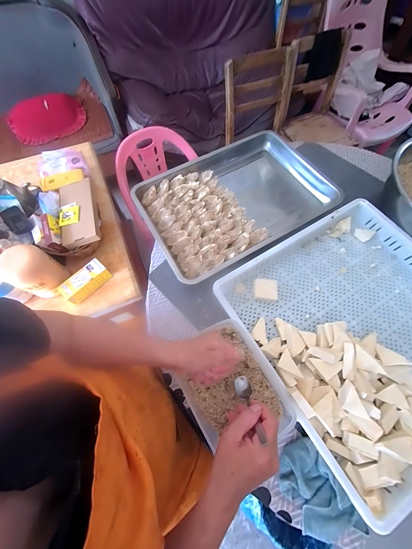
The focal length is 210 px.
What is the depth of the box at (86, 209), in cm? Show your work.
Edges: (78, 181), (82, 246)
True span ≈ 20.4 cm
Apparent span = √((82 − 78)² + (246 − 181)²) = 65 px
Depth = focal length × true span ÷ apparent span = 210 × 20.4 ÷ 65 = 65.9 cm
